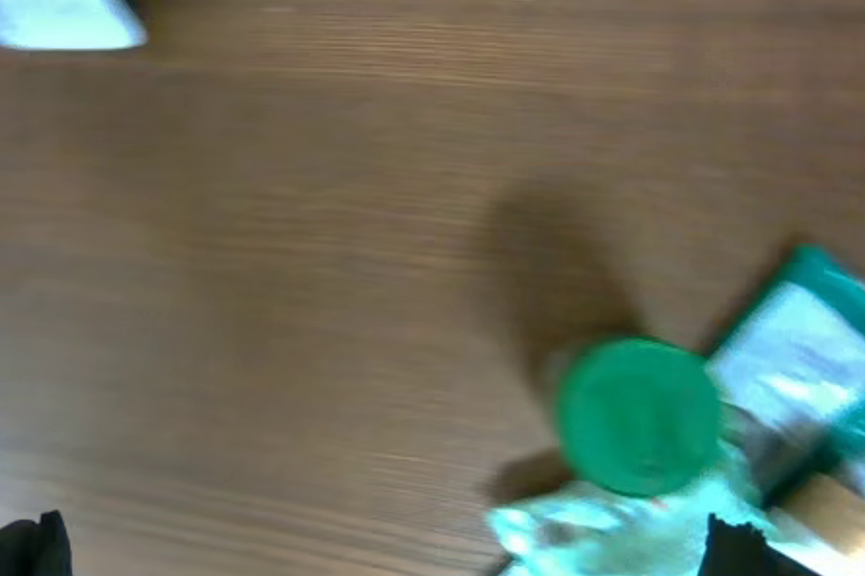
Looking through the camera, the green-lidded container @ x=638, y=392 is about 25.3 centimetres away.
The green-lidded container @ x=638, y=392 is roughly 6.4 centimetres across.
